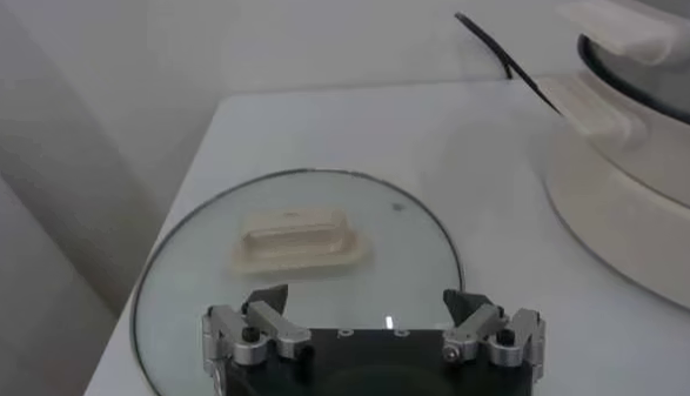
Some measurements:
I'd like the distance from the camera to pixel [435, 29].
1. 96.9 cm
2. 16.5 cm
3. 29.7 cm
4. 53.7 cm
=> 4
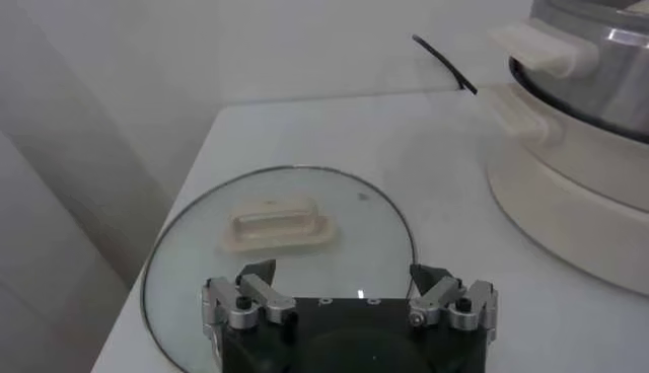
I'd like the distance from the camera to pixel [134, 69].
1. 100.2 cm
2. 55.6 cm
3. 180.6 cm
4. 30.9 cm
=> 2
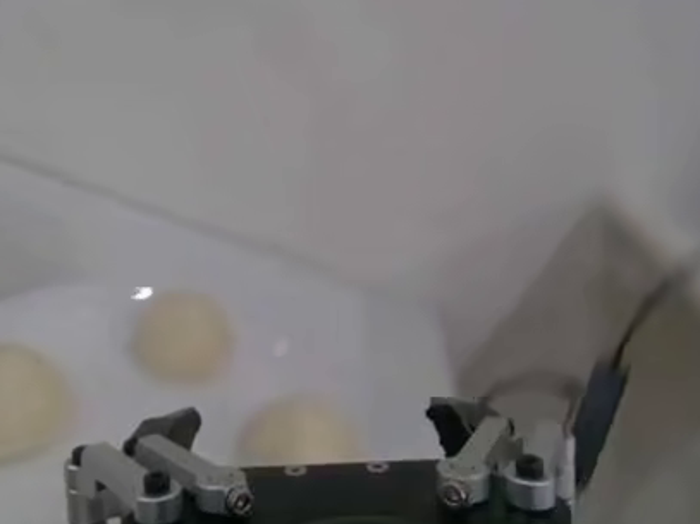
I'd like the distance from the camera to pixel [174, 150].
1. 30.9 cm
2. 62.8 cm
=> 2
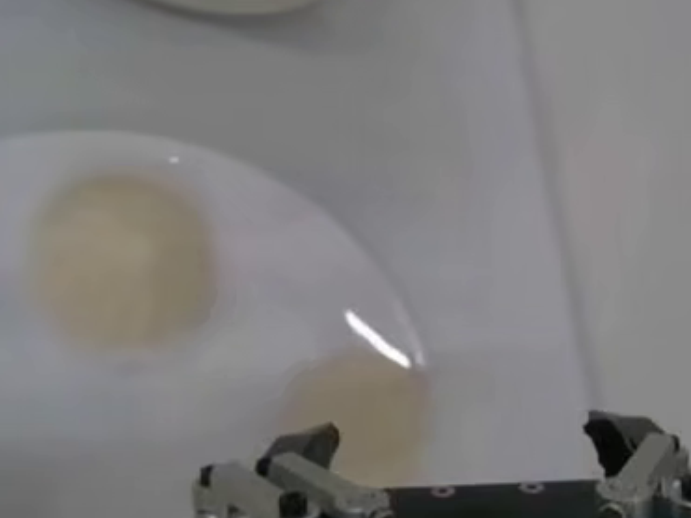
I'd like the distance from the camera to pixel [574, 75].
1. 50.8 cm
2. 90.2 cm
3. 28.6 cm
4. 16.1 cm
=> 1
